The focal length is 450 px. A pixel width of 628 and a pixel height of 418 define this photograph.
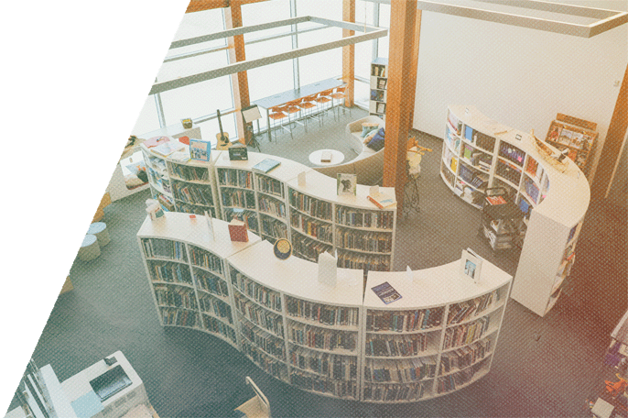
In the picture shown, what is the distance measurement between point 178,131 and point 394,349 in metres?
8.35

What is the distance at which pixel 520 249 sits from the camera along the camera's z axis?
858 cm

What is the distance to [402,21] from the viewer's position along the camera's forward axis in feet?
24.7

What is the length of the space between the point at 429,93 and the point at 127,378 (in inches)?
408

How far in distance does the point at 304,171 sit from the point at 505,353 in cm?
415

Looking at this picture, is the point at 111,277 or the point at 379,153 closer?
the point at 111,277

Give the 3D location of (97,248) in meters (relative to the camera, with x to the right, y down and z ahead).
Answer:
(-4.18, 0.77, 8.77)

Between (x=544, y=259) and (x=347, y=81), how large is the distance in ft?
32.0

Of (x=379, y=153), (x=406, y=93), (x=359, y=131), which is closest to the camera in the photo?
(x=406, y=93)

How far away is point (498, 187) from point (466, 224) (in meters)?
0.97

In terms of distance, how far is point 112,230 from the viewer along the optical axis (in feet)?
31.6

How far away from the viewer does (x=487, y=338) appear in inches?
237

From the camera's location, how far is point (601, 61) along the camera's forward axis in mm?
9008

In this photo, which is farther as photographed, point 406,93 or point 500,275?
point 406,93

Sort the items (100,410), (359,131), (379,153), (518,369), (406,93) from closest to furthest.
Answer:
(100,410), (518,369), (406,93), (379,153), (359,131)

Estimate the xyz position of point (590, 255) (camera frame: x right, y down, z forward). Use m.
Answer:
(5.11, 0.86, 8.41)

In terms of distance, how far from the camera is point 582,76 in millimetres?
9375

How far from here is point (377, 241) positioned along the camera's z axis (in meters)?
7.50

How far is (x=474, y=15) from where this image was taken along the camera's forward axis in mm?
7188

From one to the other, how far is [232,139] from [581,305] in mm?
9891

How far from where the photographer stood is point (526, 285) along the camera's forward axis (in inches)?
283

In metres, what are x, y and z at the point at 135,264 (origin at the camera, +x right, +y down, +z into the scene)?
(-3.41, 1.05, 8.64)

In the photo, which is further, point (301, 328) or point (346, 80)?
point (346, 80)
